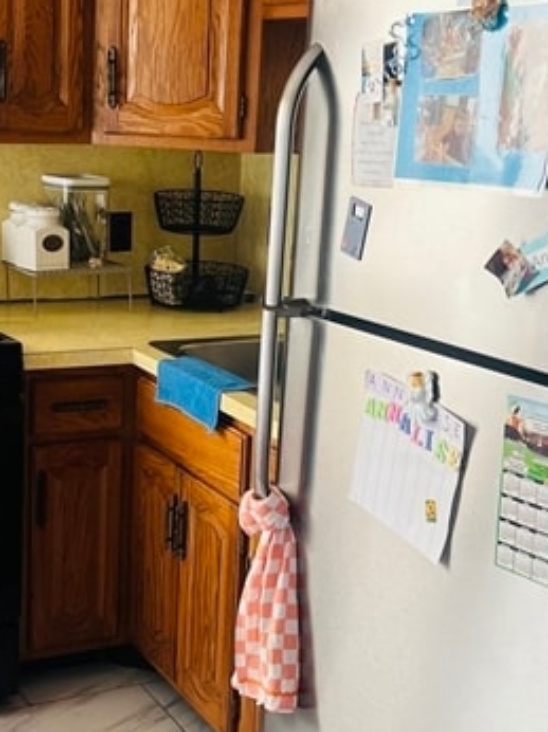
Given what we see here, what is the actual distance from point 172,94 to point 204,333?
605 millimetres

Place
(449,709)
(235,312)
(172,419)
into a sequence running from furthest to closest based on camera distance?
(235,312) > (172,419) > (449,709)

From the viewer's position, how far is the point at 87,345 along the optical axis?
2.99 metres

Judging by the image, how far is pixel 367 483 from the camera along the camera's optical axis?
1.88m

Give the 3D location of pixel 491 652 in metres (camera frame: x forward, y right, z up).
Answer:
(1.66, 0.29, -0.38)

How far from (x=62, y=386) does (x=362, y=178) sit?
1308 millimetres

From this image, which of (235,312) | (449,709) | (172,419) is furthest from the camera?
(235,312)

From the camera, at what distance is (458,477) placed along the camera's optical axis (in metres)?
1.69

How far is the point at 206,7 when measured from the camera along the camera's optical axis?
3.02 meters

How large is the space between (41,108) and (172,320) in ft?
2.17

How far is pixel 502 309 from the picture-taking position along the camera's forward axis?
161 cm

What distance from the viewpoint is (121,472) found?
3.08 m

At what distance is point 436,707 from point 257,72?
1.73 meters

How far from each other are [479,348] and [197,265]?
6.28 feet

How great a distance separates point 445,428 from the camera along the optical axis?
5.61 feet

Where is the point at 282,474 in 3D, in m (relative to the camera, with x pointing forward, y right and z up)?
(2.10, 0.01, -0.19)

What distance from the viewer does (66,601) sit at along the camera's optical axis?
3.08 m

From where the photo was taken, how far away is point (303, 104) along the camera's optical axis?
211 cm

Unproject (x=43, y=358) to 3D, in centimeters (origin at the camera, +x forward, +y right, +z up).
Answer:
(289, -55, 2)

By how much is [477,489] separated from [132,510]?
1.58 meters

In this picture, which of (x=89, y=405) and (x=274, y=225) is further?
(x=89, y=405)

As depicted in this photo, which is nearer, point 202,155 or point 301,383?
point 301,383

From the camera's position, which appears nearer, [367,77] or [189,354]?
[367,77]
